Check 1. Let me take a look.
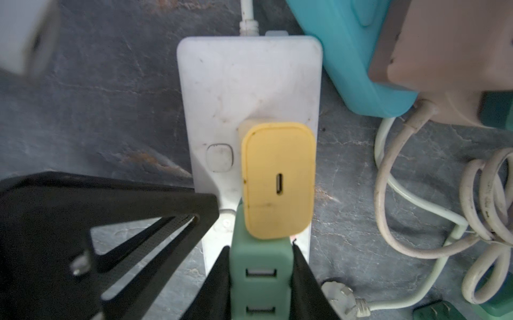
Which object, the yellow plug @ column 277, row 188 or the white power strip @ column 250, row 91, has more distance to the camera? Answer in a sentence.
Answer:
Comparing the yellow plug @ column 277, row 188 with the white power strip @ column 250, row 91, the object at greater depth is the white power strip.
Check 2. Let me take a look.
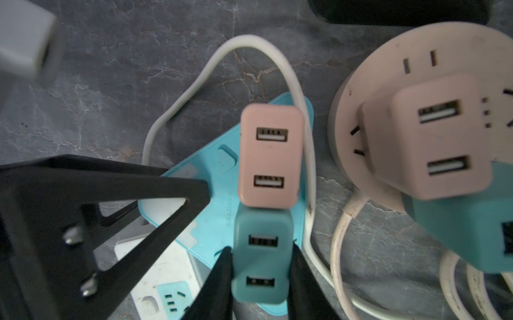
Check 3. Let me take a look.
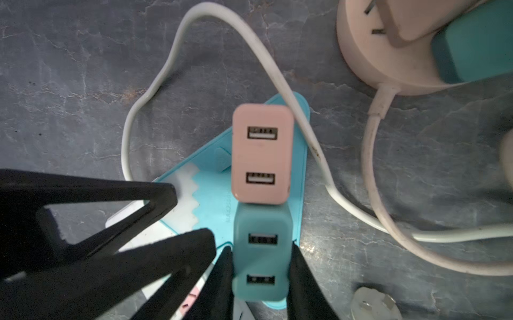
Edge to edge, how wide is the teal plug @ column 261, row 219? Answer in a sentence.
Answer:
In reality, the teal plug @ column 261, row 219 is 0.025m wide.
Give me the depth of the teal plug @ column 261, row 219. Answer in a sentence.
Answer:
The photo places the teal plug @ column 261, row 219 at a depth of 0.076m.
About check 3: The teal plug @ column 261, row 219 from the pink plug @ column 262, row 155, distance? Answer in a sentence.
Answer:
The segment joining the teal plug @ column 261, row 219 and the pink plug @ column 262, row 155 has a length of 0.025m.
